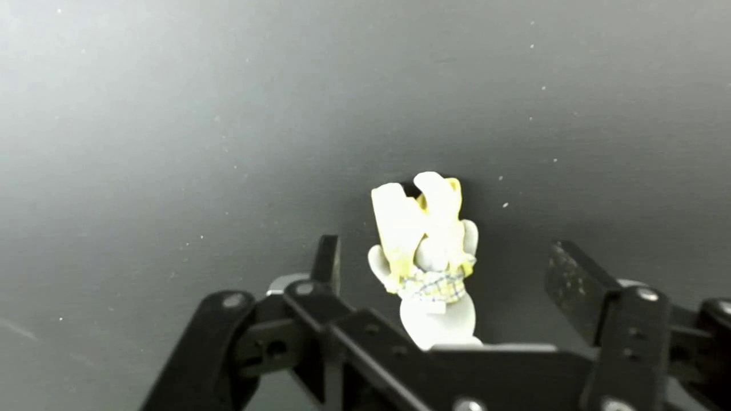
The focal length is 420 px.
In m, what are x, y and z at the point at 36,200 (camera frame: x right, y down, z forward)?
(-0.159, -0.003, 0.202)

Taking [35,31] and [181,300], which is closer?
[35,31]

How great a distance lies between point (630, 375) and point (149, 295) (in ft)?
0.703

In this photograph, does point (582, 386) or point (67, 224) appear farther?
point (67, 224)

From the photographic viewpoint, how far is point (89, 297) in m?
0.219

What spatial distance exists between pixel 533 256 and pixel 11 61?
0.249 metres

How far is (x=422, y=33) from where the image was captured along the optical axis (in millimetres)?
170

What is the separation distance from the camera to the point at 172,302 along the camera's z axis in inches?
8.60

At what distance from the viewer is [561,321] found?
0.213 m

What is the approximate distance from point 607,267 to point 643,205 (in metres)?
0.033

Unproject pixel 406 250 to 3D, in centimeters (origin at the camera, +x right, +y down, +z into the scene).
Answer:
(1.7, 1.8, 17.7)

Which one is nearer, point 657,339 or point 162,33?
point 657,339

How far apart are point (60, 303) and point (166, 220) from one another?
80 mm

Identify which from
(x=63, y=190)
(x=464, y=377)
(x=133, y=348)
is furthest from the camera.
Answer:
(x=133, y=348)

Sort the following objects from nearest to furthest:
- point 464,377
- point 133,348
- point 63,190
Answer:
point 464,377 → point 63,190 → point 133,348

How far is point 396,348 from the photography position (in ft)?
0.285

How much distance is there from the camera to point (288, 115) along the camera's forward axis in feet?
0.603

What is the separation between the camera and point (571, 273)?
0.479ft

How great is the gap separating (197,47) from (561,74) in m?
0.151

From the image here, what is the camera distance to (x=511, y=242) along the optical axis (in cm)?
19.9

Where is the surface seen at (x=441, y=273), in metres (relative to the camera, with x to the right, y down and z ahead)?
(0.031, 0.028, 0.176)

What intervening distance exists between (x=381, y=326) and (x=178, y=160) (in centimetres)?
14.2

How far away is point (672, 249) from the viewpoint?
7.73 inches
